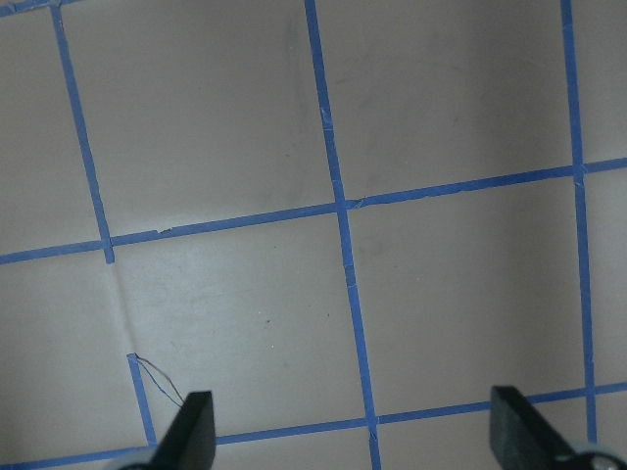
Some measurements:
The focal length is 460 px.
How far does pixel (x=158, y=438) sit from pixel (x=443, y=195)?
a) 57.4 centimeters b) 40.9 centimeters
b
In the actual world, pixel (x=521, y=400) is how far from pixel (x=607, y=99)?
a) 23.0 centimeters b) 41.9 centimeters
b
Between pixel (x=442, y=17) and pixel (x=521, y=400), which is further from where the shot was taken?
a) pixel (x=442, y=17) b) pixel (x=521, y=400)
a
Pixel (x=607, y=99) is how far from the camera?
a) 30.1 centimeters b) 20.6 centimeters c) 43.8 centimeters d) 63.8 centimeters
c
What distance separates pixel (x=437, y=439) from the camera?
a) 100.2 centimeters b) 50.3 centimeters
b
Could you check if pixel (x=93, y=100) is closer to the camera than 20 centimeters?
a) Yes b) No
b
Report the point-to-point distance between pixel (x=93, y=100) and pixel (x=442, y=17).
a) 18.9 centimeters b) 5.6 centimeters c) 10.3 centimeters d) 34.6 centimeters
d
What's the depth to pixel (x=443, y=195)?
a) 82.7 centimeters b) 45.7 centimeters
b
